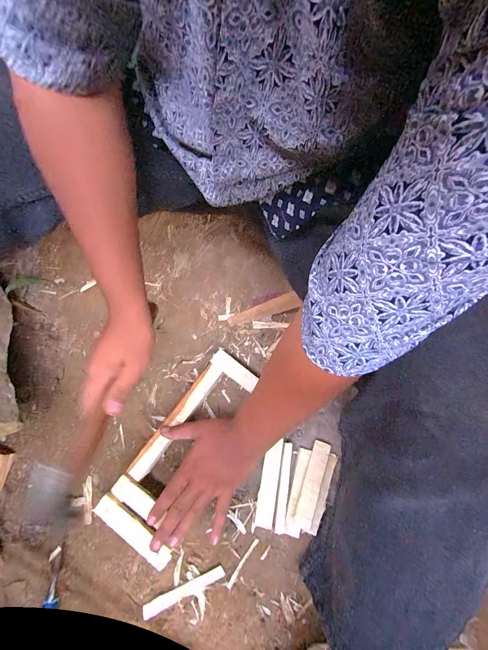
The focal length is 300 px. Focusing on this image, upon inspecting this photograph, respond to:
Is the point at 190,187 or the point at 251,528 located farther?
the point at 251,528

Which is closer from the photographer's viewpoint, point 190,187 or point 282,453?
point 190,187

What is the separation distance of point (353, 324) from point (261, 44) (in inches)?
7.79

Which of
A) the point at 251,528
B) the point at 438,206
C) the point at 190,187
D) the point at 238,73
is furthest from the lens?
the point at 251,528

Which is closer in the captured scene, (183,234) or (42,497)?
(42,497)

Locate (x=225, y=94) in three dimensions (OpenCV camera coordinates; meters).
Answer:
(-0.014, -0.168, 0.217)

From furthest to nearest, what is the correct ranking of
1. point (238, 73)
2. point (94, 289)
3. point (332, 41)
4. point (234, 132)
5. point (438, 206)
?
1. point (94, 289)
2. point (234, 132)
3. point (238, 73)
4. point (332, 41)
5. point (438, 206)

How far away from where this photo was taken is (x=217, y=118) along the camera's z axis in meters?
0.235

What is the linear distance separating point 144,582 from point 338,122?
1.992 ft

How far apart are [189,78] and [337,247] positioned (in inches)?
7.71

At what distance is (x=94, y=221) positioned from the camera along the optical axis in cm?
29.5

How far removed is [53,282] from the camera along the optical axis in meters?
0.558

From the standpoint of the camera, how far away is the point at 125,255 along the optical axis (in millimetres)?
323

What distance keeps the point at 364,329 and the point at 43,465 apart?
0.552 m

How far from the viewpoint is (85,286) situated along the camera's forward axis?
570 mm

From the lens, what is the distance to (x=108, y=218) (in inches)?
11.89

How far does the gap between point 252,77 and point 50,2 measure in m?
0.140

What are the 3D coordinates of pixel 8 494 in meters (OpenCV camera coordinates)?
(-0.367, 0.265, 0.464)

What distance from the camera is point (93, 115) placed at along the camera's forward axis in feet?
0.871

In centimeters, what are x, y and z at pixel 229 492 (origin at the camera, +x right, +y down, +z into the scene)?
(-2.0, 23.7, 42.0)

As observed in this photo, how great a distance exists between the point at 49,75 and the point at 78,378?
17.45 inches

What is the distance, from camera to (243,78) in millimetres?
213

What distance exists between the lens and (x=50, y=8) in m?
0.199
